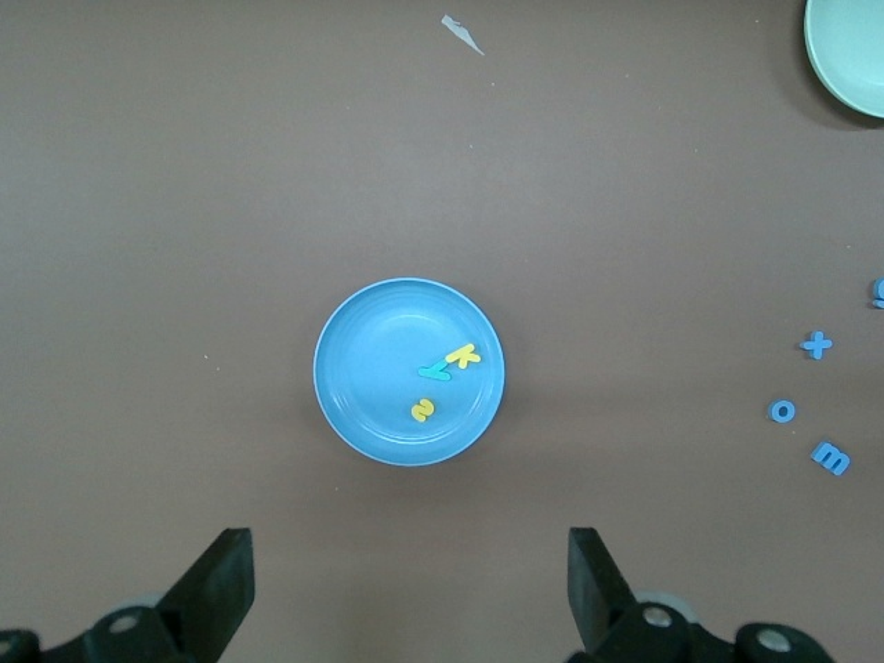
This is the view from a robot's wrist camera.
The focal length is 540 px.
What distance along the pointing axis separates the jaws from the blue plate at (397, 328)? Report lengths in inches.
16.0 in
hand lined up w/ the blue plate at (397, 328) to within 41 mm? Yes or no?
no
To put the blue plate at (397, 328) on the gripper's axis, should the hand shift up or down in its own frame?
up
